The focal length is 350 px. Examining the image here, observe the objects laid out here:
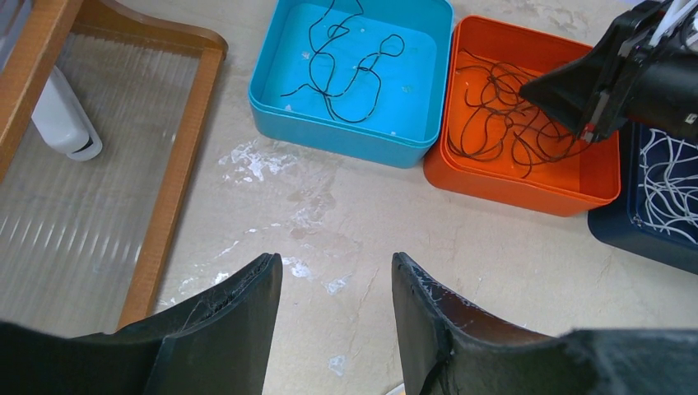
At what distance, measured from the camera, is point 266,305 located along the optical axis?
0.388 ft

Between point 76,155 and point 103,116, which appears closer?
point 76,155

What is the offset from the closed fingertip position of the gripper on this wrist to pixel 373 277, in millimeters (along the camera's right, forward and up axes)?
(26, 197, -50)

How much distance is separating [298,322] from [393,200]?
152 millimetres

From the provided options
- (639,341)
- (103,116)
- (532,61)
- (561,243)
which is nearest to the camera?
(639,341)

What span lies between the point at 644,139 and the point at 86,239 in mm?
616

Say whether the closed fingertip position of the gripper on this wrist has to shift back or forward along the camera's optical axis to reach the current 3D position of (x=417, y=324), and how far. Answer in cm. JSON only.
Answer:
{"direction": "back", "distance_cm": 5.6}

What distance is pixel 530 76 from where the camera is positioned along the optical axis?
0.44 metres

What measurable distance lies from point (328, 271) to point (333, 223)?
47mm

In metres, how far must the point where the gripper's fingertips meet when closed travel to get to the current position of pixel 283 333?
0.20

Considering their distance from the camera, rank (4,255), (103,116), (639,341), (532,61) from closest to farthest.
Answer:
1. (639,341)
2. (4,255)
3. (103,116)
4. (532,61)

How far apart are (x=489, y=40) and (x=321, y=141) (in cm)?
23.3

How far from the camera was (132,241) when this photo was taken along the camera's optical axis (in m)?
0.32

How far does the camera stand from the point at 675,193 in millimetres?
412

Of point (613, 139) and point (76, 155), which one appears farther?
point (613, 139)

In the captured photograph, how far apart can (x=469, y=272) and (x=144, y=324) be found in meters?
0.33

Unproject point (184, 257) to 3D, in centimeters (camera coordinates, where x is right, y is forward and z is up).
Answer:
(-15.8, 32.7, -5.2)

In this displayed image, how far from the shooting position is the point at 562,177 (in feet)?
1.31

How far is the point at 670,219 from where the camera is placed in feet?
1.31

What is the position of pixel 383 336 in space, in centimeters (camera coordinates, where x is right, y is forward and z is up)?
(2.8, 33.1, -12.7)

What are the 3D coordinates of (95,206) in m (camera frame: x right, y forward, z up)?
(-0.243, 0.328, -0.006)

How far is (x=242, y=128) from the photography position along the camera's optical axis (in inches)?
14.59

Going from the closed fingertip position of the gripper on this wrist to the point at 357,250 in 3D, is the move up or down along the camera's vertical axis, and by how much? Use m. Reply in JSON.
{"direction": "down", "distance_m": 0.024}

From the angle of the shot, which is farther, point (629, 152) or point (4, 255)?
point (629, 152)

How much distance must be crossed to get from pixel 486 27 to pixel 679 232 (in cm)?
29.8

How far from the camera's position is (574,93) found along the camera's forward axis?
0.32m

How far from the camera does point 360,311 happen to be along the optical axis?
0.34 metres
